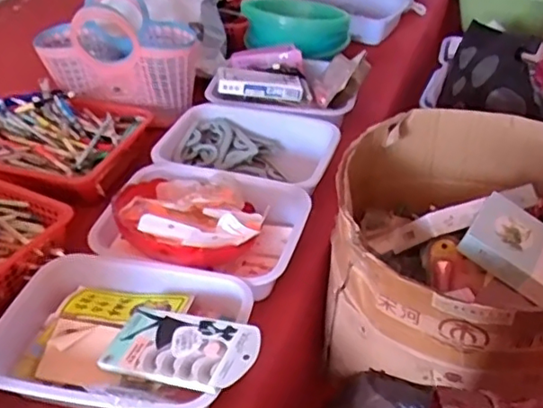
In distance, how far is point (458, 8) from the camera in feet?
6.484

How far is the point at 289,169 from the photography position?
1.109 meters

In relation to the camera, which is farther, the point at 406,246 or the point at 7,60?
the point at 7,60

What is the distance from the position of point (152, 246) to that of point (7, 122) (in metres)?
0.491

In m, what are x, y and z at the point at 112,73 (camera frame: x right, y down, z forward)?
(-0.293, -0.241, 1.153)

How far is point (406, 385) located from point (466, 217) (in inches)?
9.88

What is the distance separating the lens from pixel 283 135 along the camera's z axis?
110.9 centimetres

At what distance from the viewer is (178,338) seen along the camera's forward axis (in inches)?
27.45

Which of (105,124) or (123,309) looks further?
(105,124)

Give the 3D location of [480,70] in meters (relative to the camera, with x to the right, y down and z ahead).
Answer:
(0.393, -0.250, 1.092)

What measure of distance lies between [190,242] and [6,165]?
42.9 centimetres

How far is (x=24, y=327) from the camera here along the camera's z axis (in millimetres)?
787

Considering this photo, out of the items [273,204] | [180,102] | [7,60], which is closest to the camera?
[273,204]

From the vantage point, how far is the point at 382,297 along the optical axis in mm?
690

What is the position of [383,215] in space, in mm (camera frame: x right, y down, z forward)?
(188, 19, 973)

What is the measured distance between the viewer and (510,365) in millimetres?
664

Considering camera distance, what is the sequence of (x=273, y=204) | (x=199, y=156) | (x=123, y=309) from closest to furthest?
(x=123, y=309) → (x=273, y=204) → (x=199, y=156)

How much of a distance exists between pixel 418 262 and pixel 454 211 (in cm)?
11.4

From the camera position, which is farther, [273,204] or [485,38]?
[485,38]

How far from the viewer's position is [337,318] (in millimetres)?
817

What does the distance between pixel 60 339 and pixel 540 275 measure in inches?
23.80

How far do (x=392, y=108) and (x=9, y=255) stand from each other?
96.9 cm

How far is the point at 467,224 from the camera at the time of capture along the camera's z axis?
815 mm
